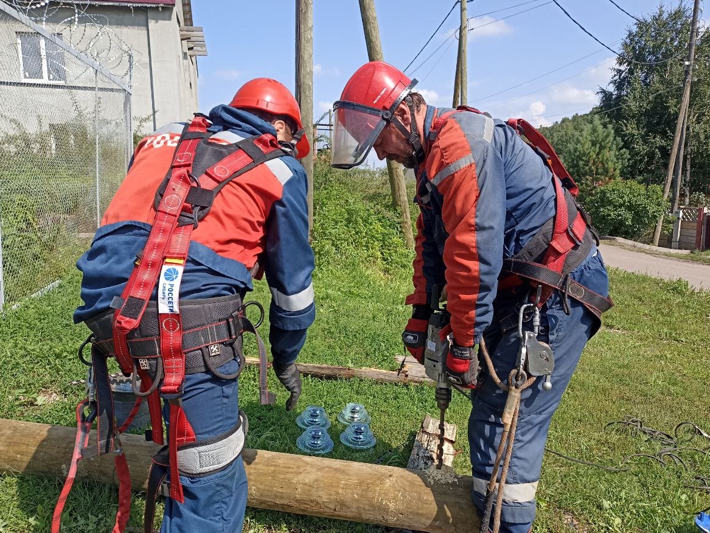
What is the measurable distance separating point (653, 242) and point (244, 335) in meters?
24.0

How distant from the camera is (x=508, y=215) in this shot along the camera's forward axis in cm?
259

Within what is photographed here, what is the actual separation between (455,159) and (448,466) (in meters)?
1.81

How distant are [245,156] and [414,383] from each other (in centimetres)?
298

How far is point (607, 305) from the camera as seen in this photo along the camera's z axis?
2685 mm

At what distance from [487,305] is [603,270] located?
0.76 m

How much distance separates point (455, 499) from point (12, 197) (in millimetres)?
5453

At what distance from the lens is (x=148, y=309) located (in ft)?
6.68

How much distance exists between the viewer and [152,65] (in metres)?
17.6

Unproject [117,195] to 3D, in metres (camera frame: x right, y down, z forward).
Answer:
(-0.99, -0.30, 2.27)

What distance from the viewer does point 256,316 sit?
6.40 metres

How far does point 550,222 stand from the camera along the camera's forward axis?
2591mm

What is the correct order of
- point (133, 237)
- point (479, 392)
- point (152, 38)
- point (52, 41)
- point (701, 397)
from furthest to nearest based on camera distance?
1. point (152, 38)
2. point (52, 41)
3. point (701, 397)
4. point (479, 392)
5. point (133, 237)

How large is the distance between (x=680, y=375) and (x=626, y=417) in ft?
5.08

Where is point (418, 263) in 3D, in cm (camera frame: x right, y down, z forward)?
(38, -2, 326)

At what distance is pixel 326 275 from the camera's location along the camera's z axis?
8170mm

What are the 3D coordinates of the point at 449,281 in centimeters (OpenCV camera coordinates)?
(42, 7, 242)

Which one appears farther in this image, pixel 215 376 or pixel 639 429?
pixel 639 429

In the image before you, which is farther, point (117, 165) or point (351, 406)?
point (117, 165)

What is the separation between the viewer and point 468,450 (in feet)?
12.5

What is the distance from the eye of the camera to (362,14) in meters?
8.46

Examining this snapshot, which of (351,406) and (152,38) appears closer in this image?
(351,406)

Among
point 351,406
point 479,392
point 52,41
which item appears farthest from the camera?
point 52,41
